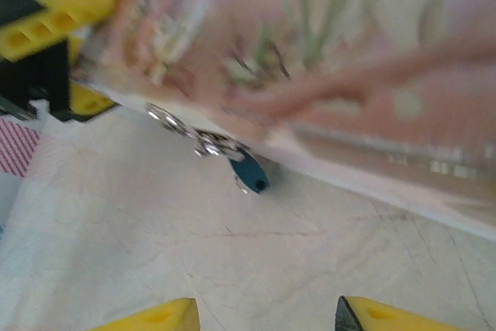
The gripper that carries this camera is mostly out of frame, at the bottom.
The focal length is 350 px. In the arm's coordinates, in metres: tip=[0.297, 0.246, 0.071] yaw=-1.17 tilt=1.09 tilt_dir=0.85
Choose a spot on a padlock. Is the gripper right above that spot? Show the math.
Padlock: pixel (250, 174)
Going straight down, the gripper lands at: (365, 327)
Gap right in the picture ≈ -0.038 m
Gap up in the picture ≈ 0.071 m
Picture right, in the arm's axes = (cos(yaw), sin(yaw)) = (cos(-1.17), sin(-1.17)) = (0.390, -0.921)
Picture up, in the arm's axes = (-sin(yaw), cos(yaw)) = (0.921, 0.390)
Move = gap right × picture right + gap up × picture up = -0.038 × (0.390, -0.921) + 0.071 × (0.921, 0.390) = (0.051, 0.063) m
Goal = tip + move = (0.297, 0.246) + (0.051, 0.063) = (0.348, 0.309) m
Distance to move = √(0.051² + 0.063²) = 0.081 m
Lined up (within 0.02 m)? 0.081 ≥ 0.02, so no
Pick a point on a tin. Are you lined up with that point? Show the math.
Tin: pixel (381, 59)
Going straight down, the gripper lands at: (365, 327)
Gap right in the picture ≈ 0.052 m
Gap up in the picture ≈ 0.035 m
Picture right, in the arm's axes = (cos(yaw), sin(yaw)) = (cos(-1.17), sin(-1.17)) = (0.390, -0.921)
Picture up, in the arm's axes = (-sin(yaw), cos(yaw)) = (0.921, 0.390)
Move = gap right × picture right + gap up × picture up = 0.052 × (0.390, -0.921) + 0.035 × (0.921, 0.390) = (0.053, -0.034) m
Goal = tip + move = (0.297, 0.246) + (0.053, -0.034) = (0.350, 0.212) m
Distance to move = √(0.053² + (-0.034)²) = 0.063 m
Lined up (within 0.02 m)? 0.063 ≥ 0.02, so no
